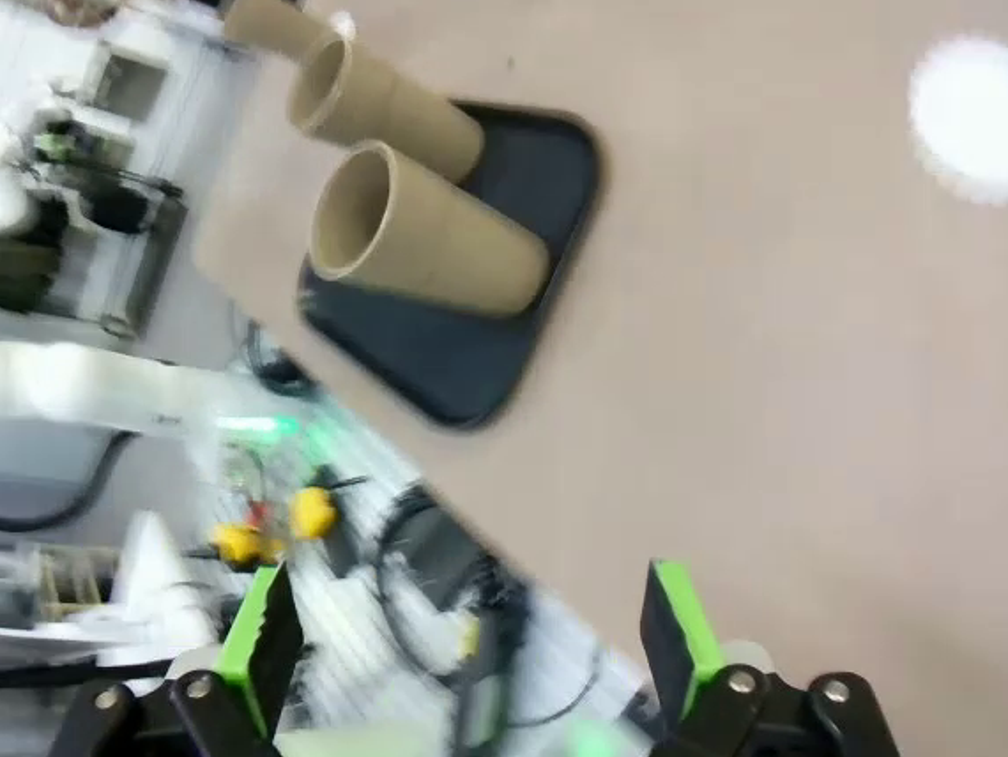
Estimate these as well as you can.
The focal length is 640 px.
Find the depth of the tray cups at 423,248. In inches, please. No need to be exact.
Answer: 15in.
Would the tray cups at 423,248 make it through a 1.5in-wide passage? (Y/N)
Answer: N.
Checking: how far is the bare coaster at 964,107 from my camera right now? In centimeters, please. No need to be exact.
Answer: 26cm.
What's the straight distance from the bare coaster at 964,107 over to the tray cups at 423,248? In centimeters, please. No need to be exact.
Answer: 34cm.
